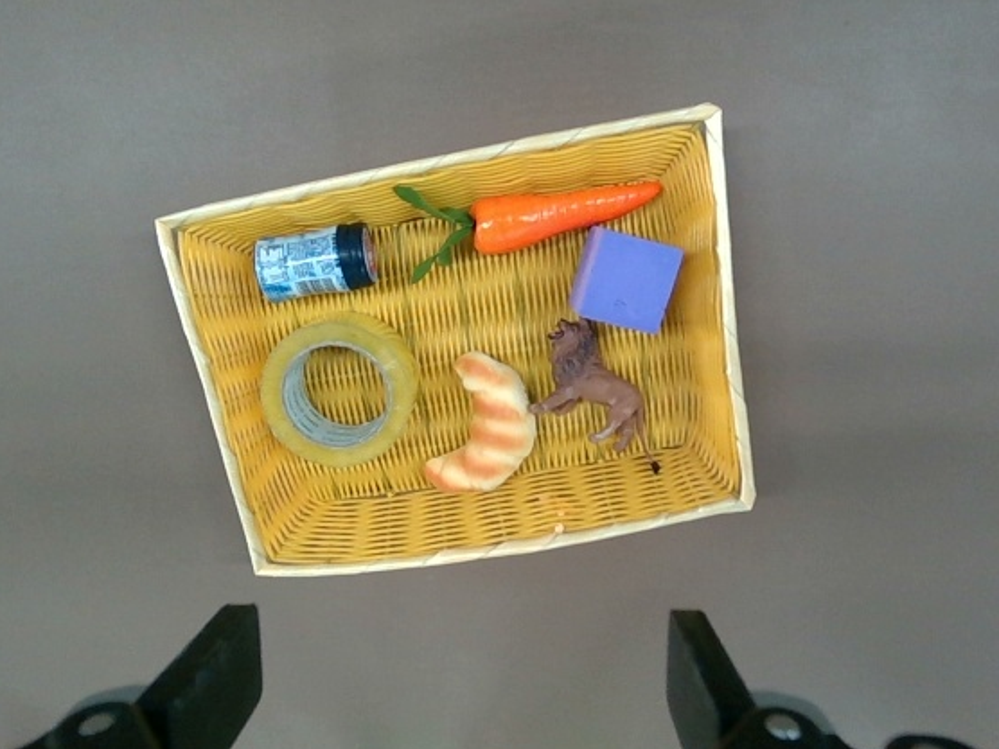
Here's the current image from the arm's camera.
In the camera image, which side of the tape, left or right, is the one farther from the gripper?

left

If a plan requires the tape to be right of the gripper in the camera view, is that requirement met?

no

